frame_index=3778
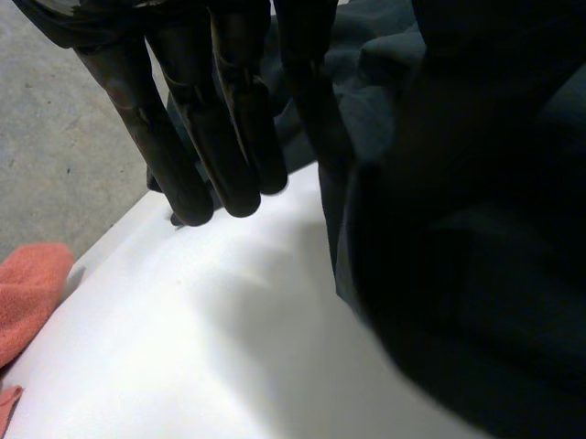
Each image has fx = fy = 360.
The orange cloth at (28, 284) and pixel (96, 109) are twenty-nine centimetres apart.
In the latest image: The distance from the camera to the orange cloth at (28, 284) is thirty-seven centimetres.
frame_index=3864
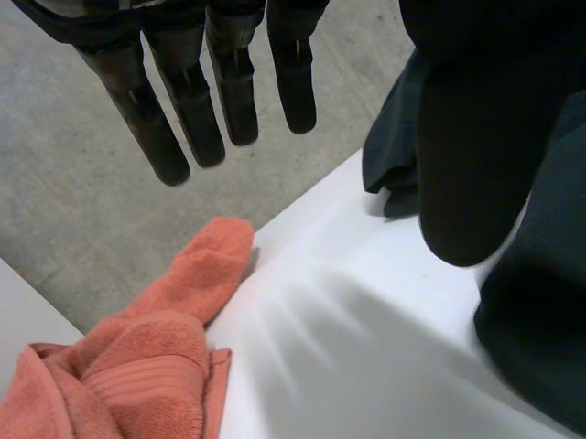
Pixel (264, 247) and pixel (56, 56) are thirty-eight centimetres apart.
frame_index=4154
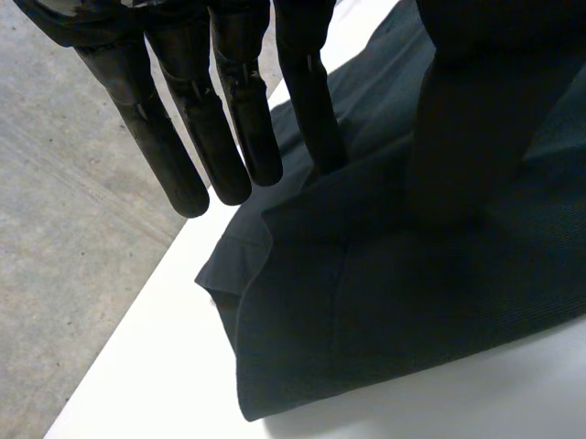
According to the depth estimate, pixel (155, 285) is forty-four centimetres from the camera.
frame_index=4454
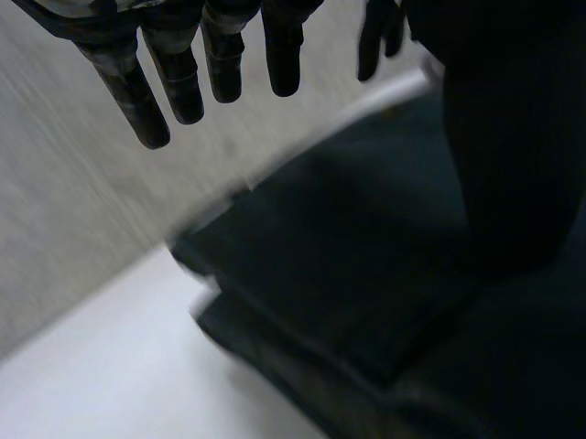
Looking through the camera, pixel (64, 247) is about fifty-one centimetres away.
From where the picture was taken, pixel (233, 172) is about sixty-five centimetres away.
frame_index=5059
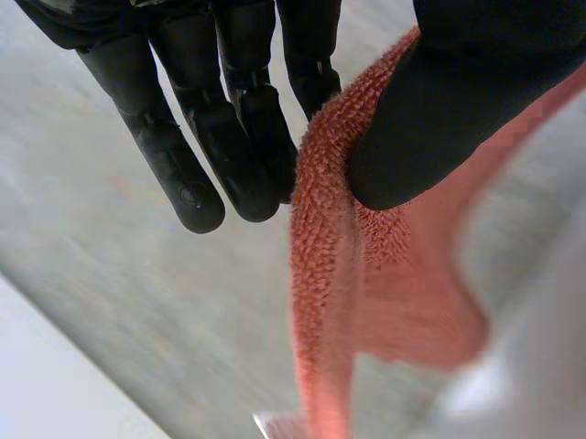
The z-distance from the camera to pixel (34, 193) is fifty-seven centimetres.
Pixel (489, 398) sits forty-three centimetres from the camera.
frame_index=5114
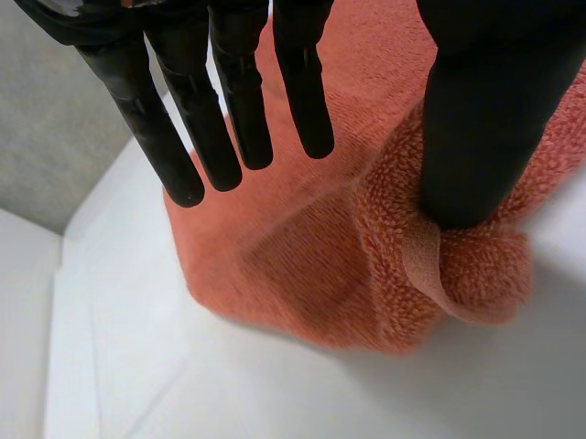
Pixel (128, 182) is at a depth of fifty-one centimetres.
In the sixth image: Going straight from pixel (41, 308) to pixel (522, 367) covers fifty-one centimetres.
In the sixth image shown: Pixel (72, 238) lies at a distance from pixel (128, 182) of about sixteen centimetres.
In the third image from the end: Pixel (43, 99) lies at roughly forty-eight centimetres from the camera.
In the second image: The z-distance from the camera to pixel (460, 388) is fourteen centimetres.
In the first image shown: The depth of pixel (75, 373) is twenty-three centimetres.
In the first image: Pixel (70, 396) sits twenty-one centimetres from the camera.
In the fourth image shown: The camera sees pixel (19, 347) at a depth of forty-eight centimetres.
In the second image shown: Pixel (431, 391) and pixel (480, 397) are two centimetres apart.
